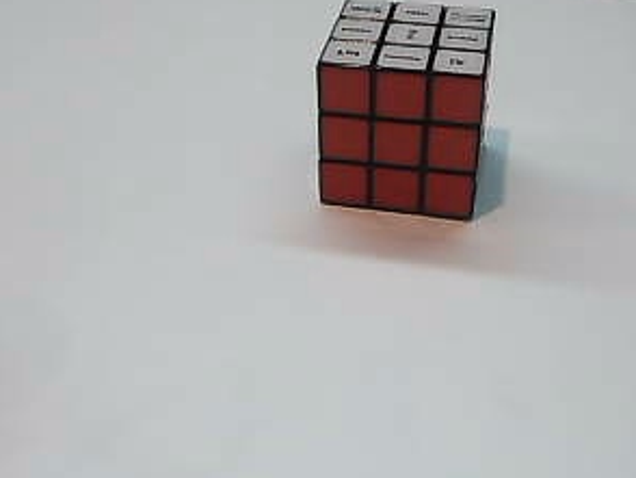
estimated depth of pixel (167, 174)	39 cm
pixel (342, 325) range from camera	32 cm
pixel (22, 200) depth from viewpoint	37 cm
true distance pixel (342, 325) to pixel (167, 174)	11 cm
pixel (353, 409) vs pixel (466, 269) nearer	Pixel (353, 409)
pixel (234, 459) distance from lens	27 cm
